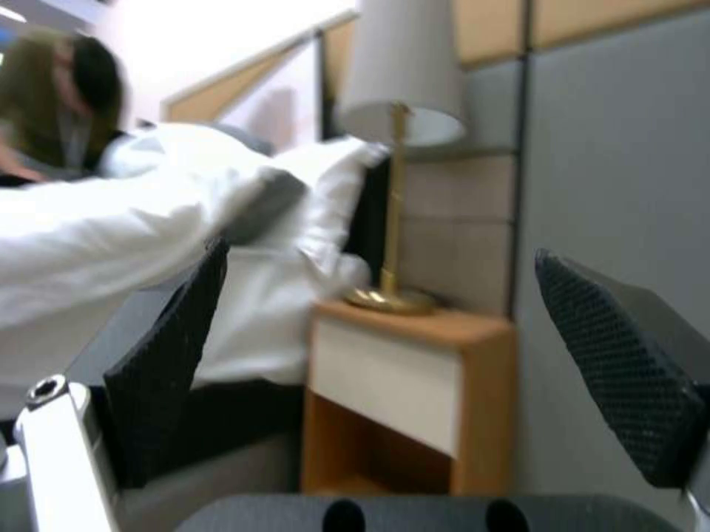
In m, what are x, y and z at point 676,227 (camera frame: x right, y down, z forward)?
(0.573, -0.054, 0.637)

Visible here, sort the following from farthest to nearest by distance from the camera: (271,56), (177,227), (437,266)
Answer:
(271,56), (437,266), (177,227)

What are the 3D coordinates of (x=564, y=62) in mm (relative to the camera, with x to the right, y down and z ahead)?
(441, -324, 753)

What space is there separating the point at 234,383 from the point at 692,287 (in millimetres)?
863

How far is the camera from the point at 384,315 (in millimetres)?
754

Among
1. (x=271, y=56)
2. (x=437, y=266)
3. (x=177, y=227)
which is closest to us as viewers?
(x=177, y=227)

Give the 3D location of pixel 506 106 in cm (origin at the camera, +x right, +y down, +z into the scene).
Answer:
(35.1, -28.0, 83.5)

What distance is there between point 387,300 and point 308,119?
0.633m

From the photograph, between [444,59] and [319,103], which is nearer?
[444,59]

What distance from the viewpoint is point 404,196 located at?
1023 millimetres

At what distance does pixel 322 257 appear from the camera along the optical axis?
86.9 cm

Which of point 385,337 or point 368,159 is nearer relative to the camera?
point 385,337

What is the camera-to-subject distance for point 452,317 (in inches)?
31.84

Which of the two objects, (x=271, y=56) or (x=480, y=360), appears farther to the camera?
(x=271, y=56)

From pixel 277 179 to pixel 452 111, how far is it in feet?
1.334

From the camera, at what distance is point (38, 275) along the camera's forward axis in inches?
18.34

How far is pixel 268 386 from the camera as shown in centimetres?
81.5

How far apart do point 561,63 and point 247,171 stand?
69.6cm

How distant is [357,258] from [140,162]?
1.791ft

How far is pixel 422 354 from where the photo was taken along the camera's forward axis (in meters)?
0.641

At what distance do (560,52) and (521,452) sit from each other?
2.184 ft

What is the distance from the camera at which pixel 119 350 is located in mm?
80

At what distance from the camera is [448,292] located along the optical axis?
36.71 inches
